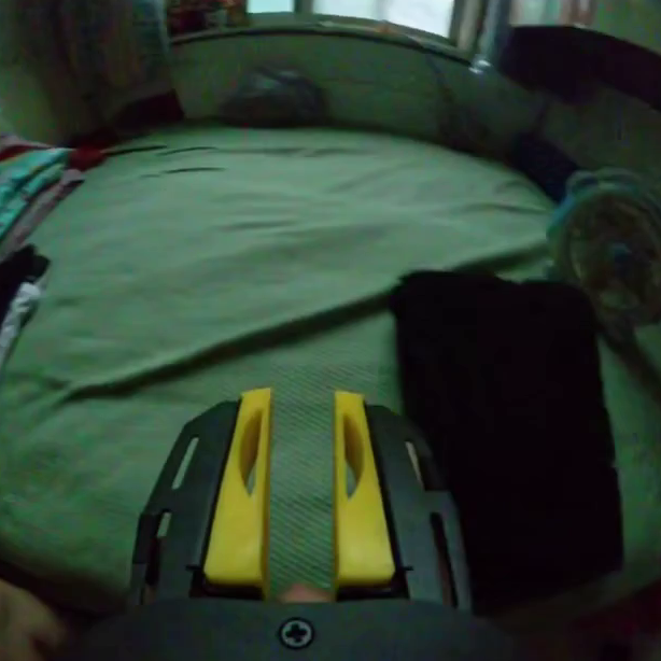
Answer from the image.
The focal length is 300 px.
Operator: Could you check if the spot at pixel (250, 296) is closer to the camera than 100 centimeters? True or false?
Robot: True
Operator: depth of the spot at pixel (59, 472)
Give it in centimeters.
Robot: The depth is 24 centimeters.
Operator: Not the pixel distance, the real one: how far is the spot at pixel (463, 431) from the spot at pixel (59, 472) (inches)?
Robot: Looks like 18 inches.
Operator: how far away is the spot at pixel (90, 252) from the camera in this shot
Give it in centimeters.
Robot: About 49 centimeters.
